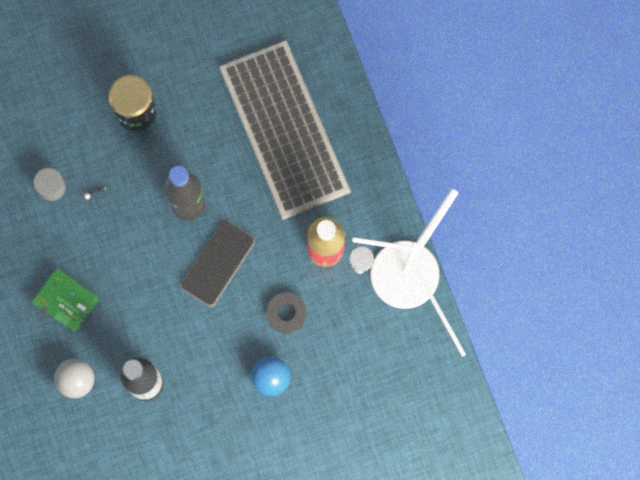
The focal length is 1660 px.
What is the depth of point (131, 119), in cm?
287.5
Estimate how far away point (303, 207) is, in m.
2.922
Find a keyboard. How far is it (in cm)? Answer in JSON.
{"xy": [284, 129], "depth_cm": 294.8}
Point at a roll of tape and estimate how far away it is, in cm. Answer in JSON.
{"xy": [279, 303], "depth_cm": 288.4}
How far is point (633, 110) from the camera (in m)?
3.938
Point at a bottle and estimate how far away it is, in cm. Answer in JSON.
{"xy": [184, 194], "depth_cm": 276.7}
